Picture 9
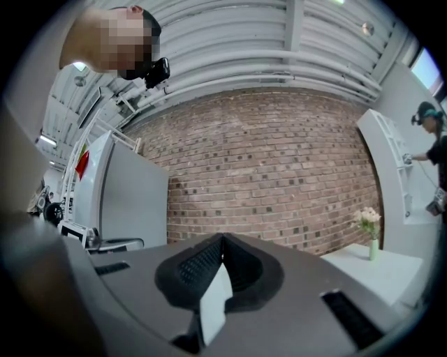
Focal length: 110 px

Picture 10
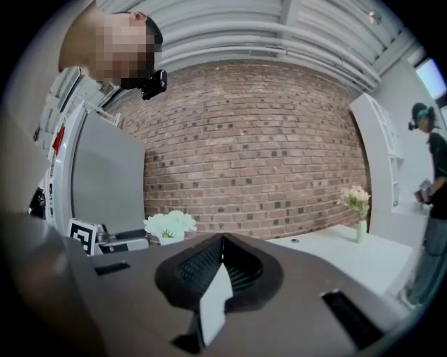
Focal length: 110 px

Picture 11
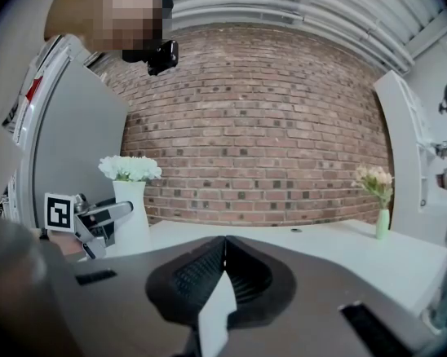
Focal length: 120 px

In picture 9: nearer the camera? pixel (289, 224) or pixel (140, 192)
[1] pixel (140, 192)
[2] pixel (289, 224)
1
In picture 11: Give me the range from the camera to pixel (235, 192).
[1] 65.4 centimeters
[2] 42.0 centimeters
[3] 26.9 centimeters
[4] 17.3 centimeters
1
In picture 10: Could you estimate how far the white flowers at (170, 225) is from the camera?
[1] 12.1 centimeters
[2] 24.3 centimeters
2
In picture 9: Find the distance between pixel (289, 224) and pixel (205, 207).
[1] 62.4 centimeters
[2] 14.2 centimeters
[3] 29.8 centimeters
1
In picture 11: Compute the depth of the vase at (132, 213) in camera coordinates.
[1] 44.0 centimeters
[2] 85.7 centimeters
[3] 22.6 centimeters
3
